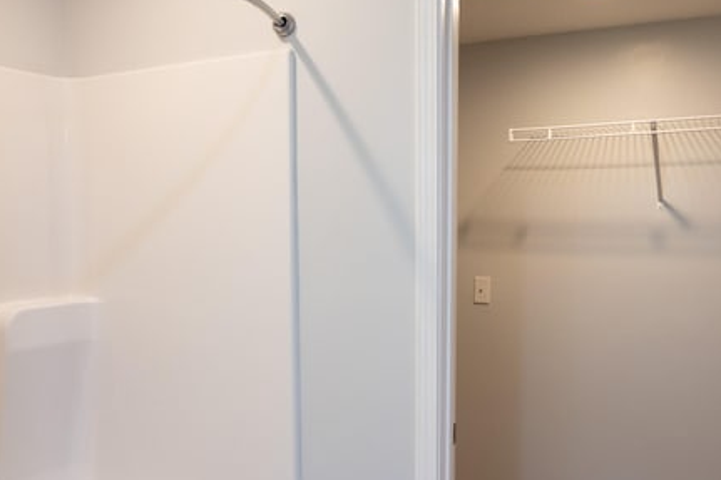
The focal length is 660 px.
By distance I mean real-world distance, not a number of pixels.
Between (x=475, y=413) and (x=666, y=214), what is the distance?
1.23 metres

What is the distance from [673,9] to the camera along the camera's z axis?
2.54 m

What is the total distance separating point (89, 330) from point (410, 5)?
1.40 meters

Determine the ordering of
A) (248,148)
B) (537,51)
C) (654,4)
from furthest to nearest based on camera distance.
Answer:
(537,51), (654,4), (248,148)

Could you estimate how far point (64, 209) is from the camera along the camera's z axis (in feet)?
7.05

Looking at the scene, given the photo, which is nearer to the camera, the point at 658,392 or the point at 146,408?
the point at 146,408

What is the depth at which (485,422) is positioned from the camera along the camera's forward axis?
121 inches

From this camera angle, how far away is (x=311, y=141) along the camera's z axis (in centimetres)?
172

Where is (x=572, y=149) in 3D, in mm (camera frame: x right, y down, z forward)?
(911, -384, 2863)

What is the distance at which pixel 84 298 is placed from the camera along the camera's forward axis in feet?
7.01

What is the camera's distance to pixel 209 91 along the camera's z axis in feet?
6.17

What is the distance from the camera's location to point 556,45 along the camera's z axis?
9.46 ft

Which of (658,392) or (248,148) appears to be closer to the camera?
(248,148)

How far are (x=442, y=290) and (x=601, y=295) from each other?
150 centimetres

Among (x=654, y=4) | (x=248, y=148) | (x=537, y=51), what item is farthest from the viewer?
(x=537, y=51)

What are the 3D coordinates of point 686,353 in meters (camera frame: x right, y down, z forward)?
(1.33, 0.46, 2.66)

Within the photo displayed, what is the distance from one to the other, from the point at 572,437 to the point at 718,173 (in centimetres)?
126

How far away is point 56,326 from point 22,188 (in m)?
0.43

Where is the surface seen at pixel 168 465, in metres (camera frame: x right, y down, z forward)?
(-0.59, 0.69, 1.98)

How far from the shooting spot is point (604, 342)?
2813mm

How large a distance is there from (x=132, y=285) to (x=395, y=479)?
3.31 feet

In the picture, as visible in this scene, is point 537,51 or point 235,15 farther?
point 537,51

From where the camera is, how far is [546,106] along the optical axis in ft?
9.56
